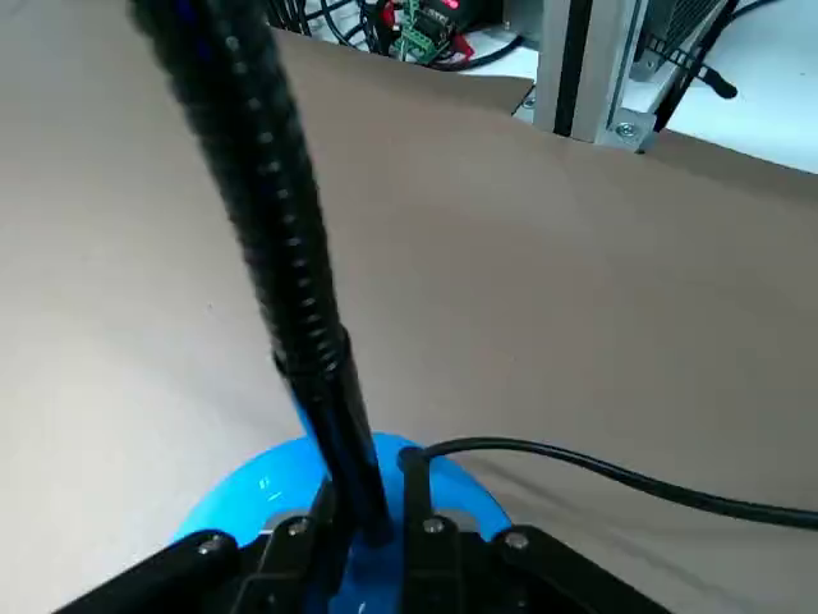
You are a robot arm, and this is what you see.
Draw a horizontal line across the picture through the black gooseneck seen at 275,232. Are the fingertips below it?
yes
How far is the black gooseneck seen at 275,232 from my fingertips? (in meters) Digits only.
0.116
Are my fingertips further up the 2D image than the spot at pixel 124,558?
yes
